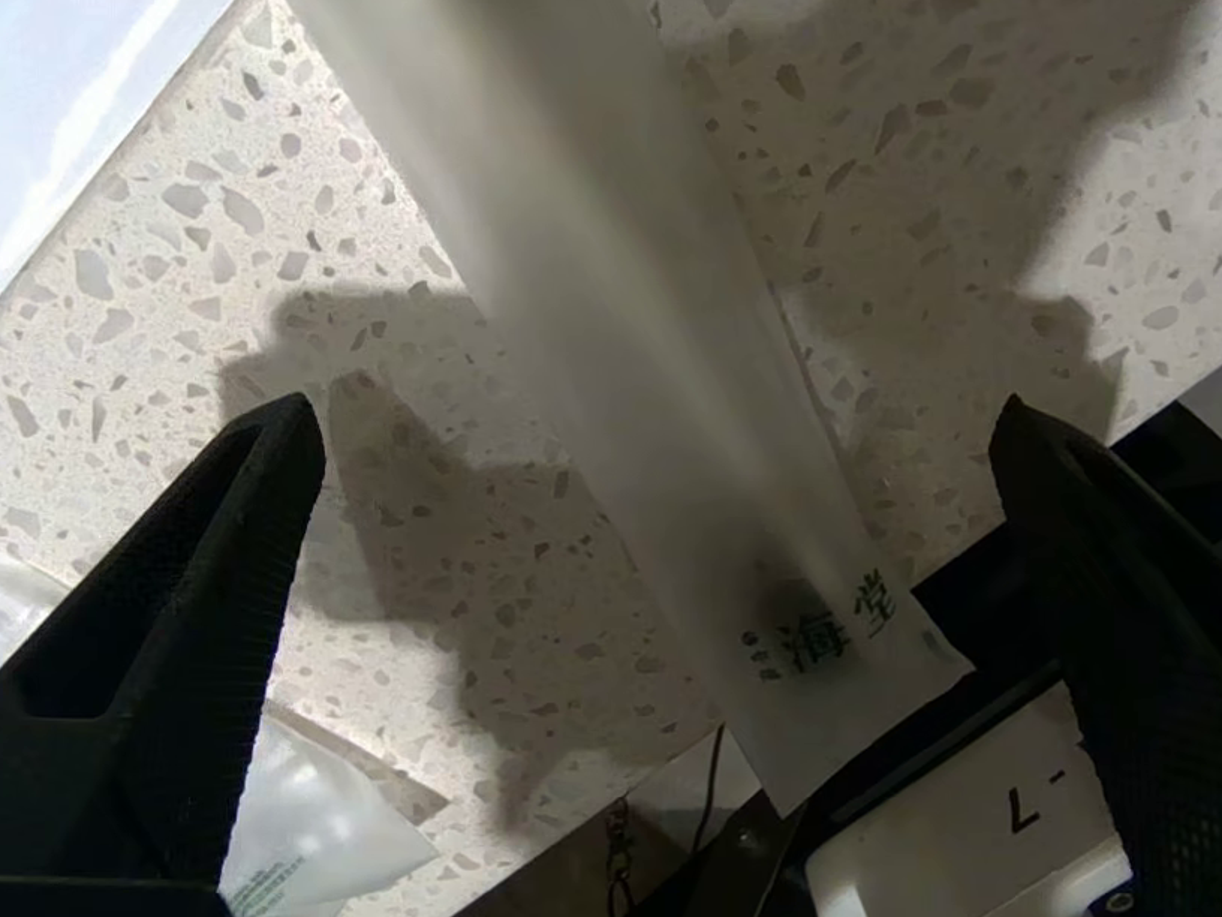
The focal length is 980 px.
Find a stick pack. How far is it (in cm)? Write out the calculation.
Location: (640, 307)
Edge pixels: (525, 366), (746, 231)
Size in pixels = √((746 - 525)² + (366 - 231)²) = 259 px
Real size ≈ 3.4 cm
Distance = focal length · real size / size in pixels = 980 · 3.4 / 259 = 12.9 cm
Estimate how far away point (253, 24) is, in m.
0.115
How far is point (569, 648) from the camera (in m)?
0.158
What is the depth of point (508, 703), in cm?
16.3
